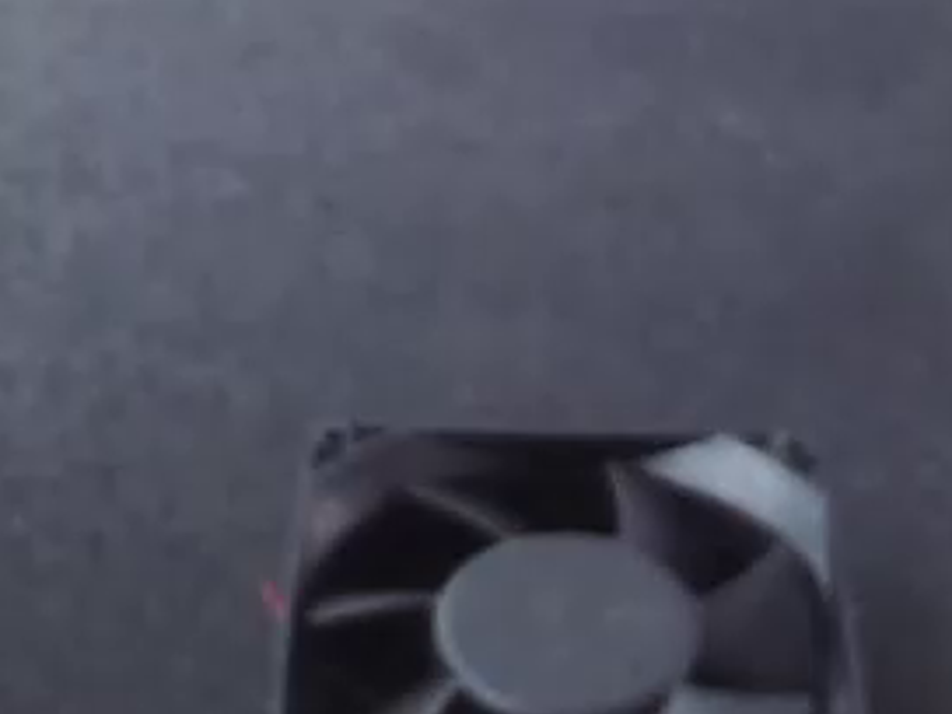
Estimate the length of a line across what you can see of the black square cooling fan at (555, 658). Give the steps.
True size ≈ 9.3 cm
Opposite edges: (281, 658), (859, 658)
Size in the image = 859 - 281 = 578 px
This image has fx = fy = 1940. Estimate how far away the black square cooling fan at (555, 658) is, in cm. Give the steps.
Distance = focal length × true size / size in the image = 1940 × 9.3 / 578 = 31.2 cm
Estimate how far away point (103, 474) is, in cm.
37.4
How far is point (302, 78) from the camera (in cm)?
51.0
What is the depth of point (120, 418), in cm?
39.0
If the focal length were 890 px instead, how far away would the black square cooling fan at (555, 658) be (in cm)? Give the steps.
Distance = focal length × true size / size in the image = 890 × 9.3 / 578 = 14.3 cm
